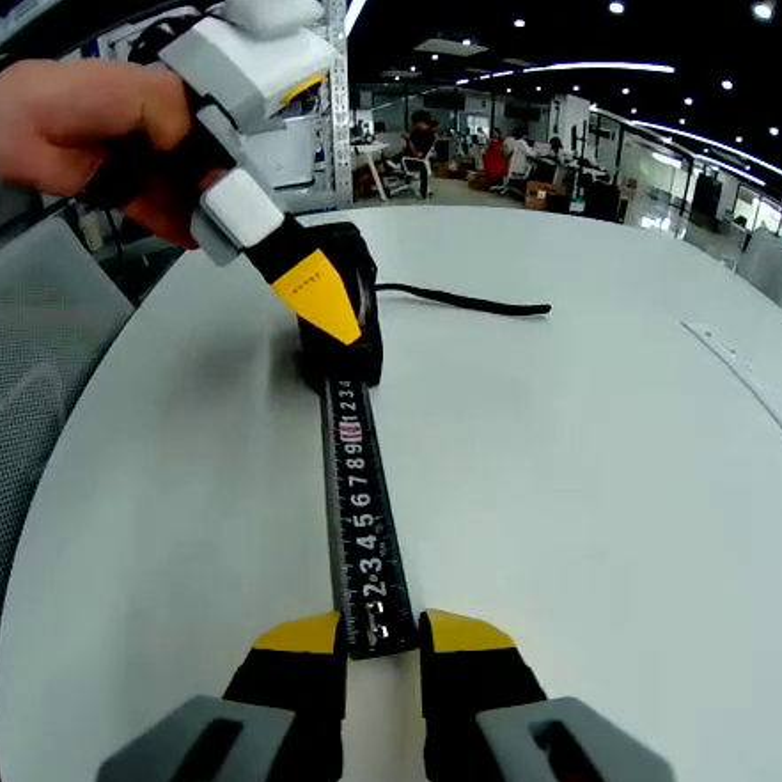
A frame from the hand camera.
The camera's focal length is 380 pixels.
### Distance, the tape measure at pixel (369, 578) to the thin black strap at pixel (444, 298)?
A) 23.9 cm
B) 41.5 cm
A

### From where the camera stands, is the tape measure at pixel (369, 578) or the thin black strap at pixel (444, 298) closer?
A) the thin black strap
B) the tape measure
B

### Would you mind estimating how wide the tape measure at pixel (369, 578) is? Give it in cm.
2.4 cm

